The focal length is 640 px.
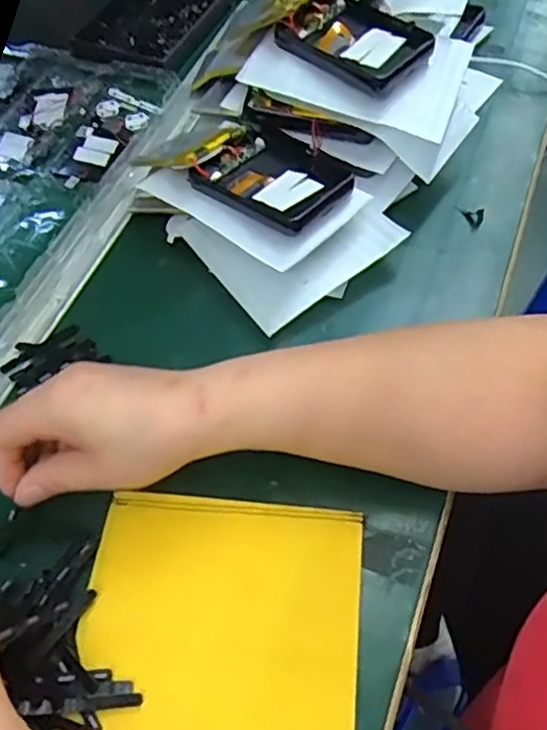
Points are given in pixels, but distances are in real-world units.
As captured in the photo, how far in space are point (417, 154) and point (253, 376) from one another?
23.4 cm

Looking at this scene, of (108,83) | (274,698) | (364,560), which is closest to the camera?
(274,698)

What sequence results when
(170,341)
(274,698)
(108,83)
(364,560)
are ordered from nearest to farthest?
(274,698)
(364,560)
(170,341)
(108,83)

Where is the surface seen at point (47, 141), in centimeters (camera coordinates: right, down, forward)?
(-20.6, -20.3, 58.2)

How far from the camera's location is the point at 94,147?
1.885 ft

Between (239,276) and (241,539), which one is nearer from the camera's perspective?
(241,539)

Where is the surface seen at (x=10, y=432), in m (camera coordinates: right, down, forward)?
(-0.138, 0.035, 0.335)

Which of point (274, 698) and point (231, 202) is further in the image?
point (231, 202)

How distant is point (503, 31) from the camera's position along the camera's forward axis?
63.5cm

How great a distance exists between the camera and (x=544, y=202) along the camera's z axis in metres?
1.532

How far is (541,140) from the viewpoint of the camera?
1.862ft

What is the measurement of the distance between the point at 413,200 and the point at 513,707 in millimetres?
378

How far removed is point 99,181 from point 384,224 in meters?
0.247

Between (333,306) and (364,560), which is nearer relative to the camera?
(364,560)

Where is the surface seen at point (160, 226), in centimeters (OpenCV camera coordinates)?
(-9.2, -11.2, 52.0)

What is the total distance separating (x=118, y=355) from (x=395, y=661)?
263 millimetres

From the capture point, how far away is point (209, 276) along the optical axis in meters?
0.473

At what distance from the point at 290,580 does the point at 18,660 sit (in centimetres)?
14.9

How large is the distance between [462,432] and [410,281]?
15.8 centimetres

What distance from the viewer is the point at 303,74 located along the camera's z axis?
482mm

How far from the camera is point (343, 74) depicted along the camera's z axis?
47.5 centimetres

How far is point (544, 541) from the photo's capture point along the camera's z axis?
1.739ft

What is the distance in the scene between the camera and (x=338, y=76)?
477 mm
